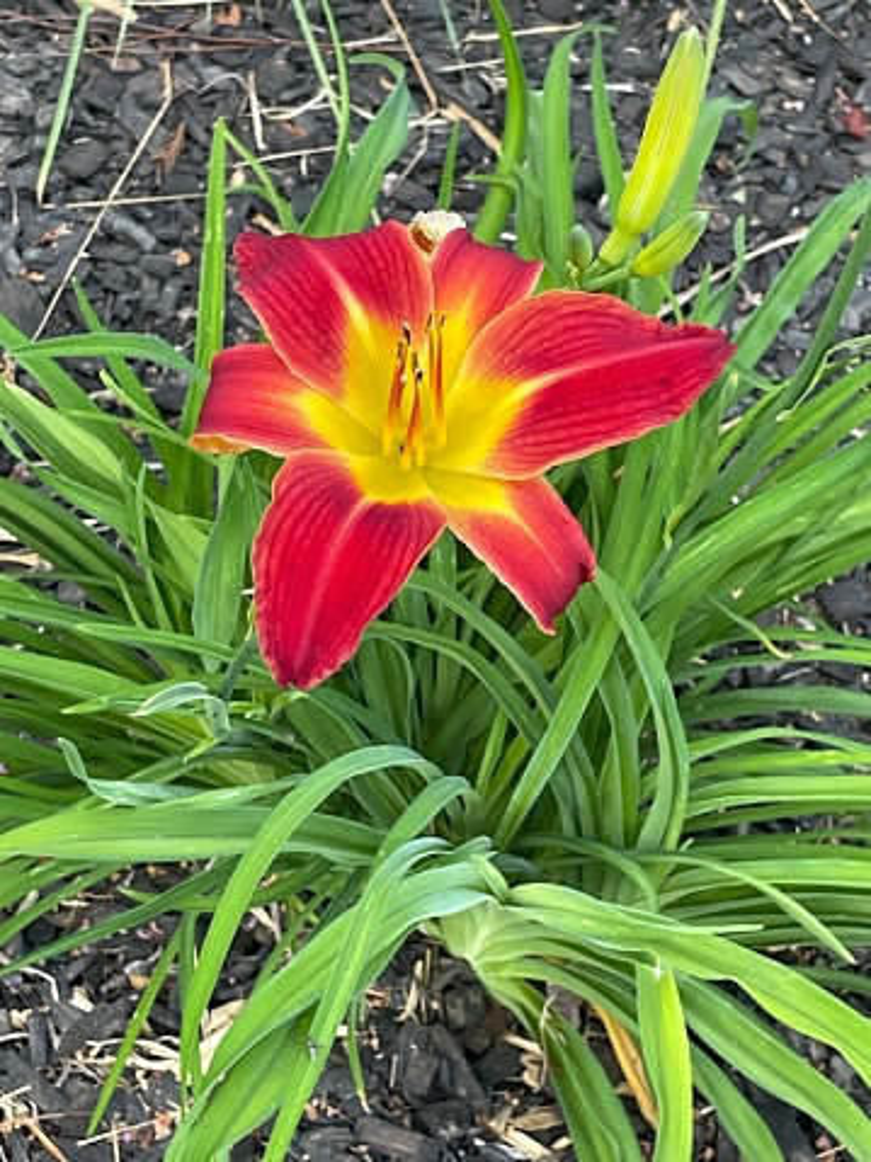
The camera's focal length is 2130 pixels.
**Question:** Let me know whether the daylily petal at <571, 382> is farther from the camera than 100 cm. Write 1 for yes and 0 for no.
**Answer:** 0

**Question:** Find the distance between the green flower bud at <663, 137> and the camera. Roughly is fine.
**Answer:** 52 cm.

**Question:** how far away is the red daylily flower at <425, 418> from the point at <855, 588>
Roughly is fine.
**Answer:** 32 cm.

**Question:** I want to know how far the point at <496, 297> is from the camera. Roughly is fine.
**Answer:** 56 cm.

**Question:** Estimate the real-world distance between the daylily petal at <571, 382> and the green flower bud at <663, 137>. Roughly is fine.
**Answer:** 6 cm.

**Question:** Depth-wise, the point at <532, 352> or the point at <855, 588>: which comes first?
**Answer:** The point at <532, 352>.

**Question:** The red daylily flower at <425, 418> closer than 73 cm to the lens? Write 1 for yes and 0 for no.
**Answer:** 1

